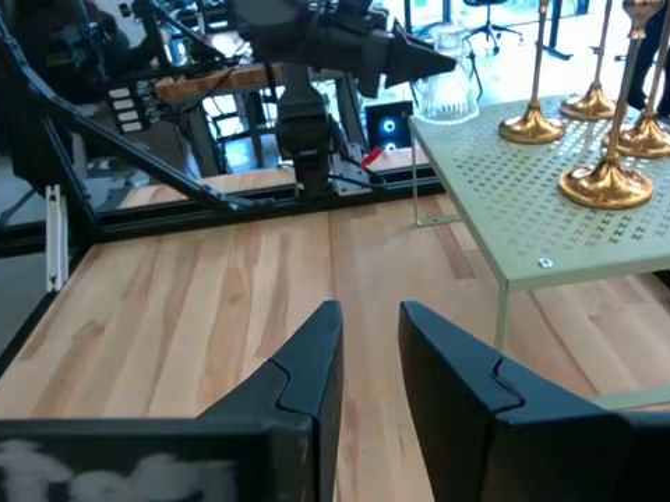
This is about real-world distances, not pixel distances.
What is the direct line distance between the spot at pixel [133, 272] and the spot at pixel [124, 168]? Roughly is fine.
0.25 metres
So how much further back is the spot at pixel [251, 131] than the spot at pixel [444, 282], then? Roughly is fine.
1.72 metres
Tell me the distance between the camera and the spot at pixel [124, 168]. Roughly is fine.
0.78 metres
